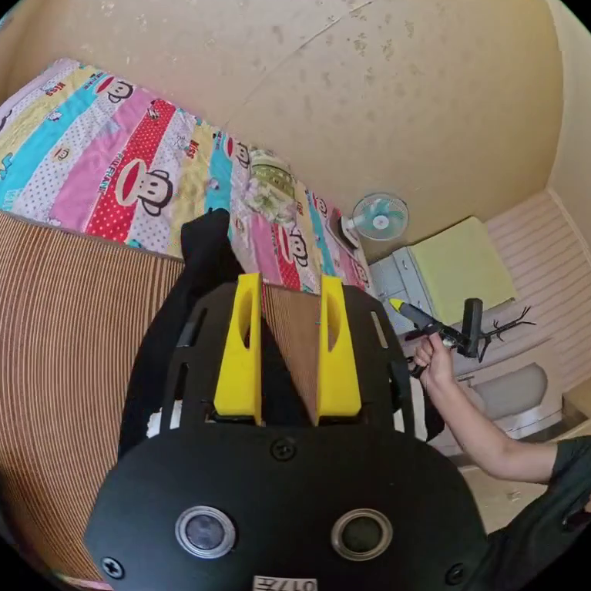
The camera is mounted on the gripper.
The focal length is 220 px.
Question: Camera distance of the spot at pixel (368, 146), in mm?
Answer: roughly 1085 mm

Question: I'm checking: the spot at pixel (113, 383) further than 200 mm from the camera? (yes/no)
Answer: yes

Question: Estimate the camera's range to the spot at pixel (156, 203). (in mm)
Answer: roughly 527 mm

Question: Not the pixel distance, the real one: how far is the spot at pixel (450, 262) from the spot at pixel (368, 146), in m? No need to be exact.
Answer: roughly 1.67 m

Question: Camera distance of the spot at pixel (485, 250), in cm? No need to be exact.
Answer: roughly 179 cm

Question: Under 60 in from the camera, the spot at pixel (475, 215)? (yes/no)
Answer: no

